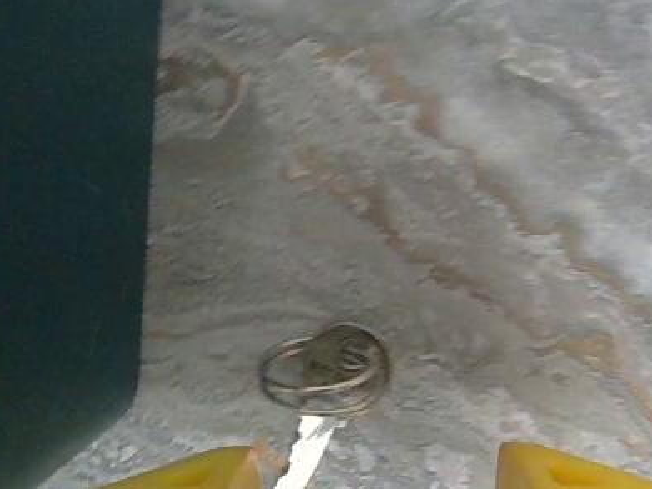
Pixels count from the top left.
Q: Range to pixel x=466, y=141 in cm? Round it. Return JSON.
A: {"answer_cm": 11}
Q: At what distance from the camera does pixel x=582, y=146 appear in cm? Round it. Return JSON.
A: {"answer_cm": 11}
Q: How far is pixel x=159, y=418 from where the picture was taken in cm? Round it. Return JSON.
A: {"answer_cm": 13}
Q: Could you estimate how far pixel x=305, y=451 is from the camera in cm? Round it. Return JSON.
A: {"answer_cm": 12}
